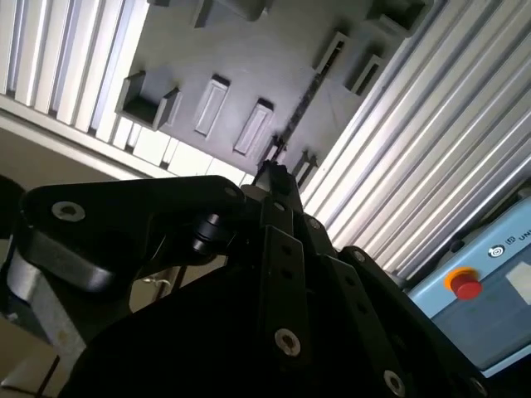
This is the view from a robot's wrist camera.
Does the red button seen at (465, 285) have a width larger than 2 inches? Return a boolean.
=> False
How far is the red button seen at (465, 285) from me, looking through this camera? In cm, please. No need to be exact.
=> 35 centimeters
